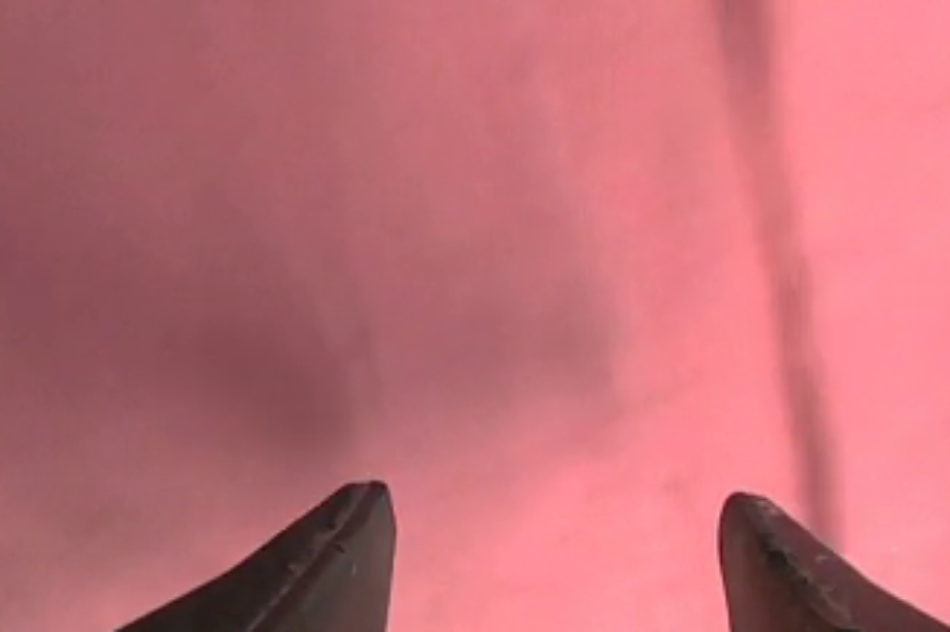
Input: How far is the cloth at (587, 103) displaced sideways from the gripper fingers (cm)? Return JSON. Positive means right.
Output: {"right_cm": 0.4}
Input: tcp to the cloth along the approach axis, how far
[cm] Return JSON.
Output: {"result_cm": 4.9}
